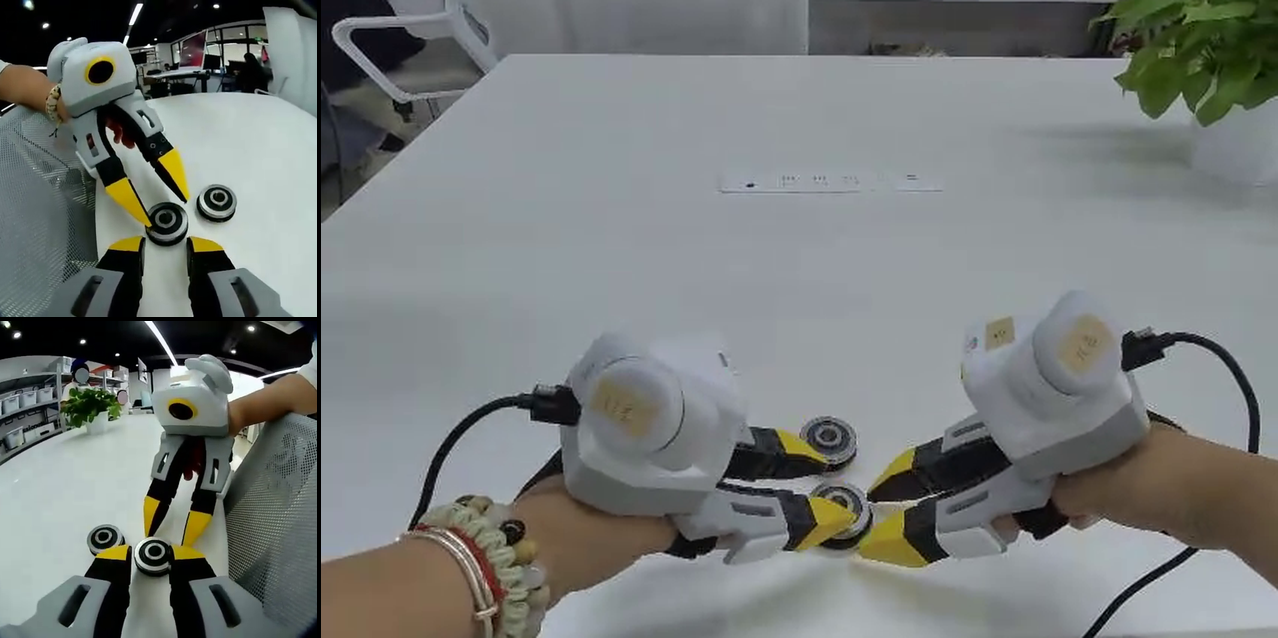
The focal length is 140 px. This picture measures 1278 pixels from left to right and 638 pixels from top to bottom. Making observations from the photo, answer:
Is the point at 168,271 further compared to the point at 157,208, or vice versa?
the point at 157,208

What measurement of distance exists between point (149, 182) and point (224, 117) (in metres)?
0.282

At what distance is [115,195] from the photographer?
0.112 m

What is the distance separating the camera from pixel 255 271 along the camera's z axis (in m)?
0.073

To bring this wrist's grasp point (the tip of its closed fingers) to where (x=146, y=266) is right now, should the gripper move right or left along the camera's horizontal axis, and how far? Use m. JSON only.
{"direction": "left", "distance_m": 0.023}

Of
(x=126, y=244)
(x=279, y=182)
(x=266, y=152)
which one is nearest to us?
(x=126, y=244)

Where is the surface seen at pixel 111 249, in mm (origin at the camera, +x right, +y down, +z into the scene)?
(-34, 62, 79)

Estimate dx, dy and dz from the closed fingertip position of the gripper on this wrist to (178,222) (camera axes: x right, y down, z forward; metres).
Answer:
(0.007, -0.013, -0.004)

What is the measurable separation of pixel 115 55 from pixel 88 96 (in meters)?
0.042

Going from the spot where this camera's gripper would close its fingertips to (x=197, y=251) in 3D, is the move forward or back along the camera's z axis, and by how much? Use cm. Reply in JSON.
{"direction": "back", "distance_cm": 4.7}

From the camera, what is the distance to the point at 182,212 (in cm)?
12.3

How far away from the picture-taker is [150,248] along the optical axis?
0.378ft

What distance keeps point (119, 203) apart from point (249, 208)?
0.464 feet

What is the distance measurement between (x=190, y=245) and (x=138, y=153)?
0.184 meters

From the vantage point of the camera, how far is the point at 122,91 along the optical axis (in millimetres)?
126

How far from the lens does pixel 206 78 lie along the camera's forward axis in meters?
0.661

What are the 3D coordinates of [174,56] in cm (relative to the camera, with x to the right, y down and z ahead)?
(56.0, -398.1, 438.0)

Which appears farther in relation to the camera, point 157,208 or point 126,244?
point 157,208

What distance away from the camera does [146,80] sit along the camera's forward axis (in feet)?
12.125

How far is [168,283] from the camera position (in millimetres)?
85

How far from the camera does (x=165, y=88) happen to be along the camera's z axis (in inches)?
126.93

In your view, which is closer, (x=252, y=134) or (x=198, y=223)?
(x=198, y=223)

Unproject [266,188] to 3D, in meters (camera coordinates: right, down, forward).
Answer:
(0.146, 0.038, 0.146)

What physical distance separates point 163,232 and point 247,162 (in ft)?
0.564

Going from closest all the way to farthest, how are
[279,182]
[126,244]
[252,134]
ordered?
[126,244] → [279,182] → [252,134]

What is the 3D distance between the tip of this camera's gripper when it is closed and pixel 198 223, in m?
0.032

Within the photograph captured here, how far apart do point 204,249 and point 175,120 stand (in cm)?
31.3
